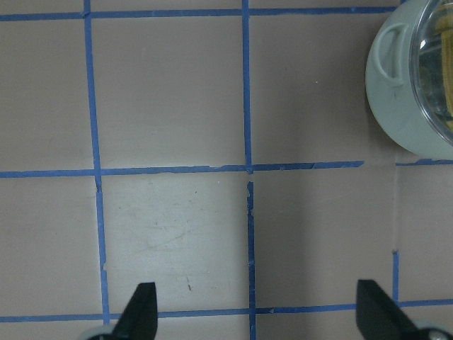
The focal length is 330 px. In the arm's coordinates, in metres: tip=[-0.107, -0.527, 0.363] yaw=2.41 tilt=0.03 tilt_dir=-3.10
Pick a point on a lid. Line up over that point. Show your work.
Lid: at (432, 53)
Where the gripper would land: (231, 188)
Error right in the image ~ 0.230 m
Error up in the image ~ 0.173 m
Image right, in the arm's axes = (cos(yaw), sin(yaw)) = (cos(2.41), sin(2.41)) = (-0.744, 0.668)
Image up, in the arm's axes = (-sin(yaw), cos(yaw)) = (-0.668, -0.744)
Move = error right * image right + error up * image up = 0.230 * (-0.744, 0.668) + 0.173 * (-0.668, -0.744) = (-0.287, 0.025) m
Target = tip + move = (-0.107, -0.527) + (-0.287, 0.025) = (-0.394, -0.502) m
Length of the move = sqrt((-0.287)**2 + 0.025**2) = 0.288 m
Lined up before moving (within 0.02 m)? 0.288 >= 0.02, so no
